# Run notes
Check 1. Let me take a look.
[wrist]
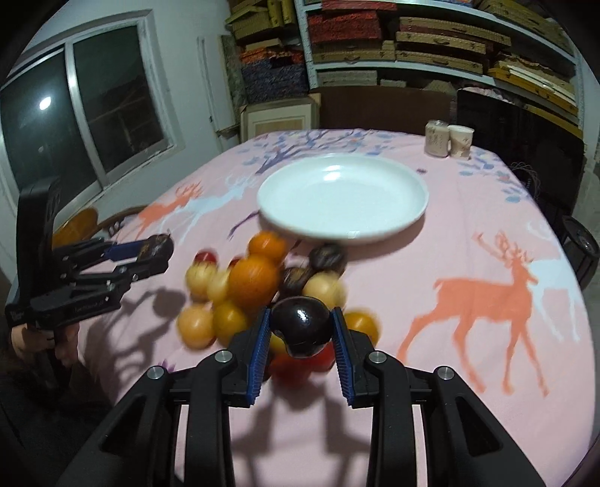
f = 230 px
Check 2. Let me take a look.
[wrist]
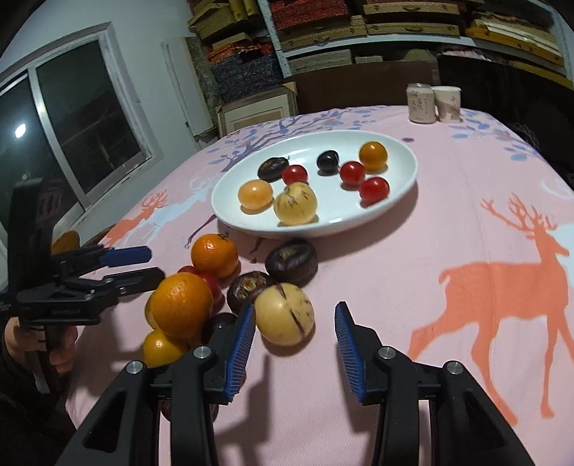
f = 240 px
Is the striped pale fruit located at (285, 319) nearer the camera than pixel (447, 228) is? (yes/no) Yes.
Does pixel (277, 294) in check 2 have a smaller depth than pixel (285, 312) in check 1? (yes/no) No.
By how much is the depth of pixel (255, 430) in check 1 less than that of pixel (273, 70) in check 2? 119.8 cm.
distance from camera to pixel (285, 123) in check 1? 141.1 cm.
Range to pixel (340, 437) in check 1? 12.7 cm.
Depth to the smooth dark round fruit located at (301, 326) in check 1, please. 10.5 cm.
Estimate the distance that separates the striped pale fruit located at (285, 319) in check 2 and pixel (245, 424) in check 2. 7.5 cm.
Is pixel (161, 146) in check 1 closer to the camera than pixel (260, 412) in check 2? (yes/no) No.
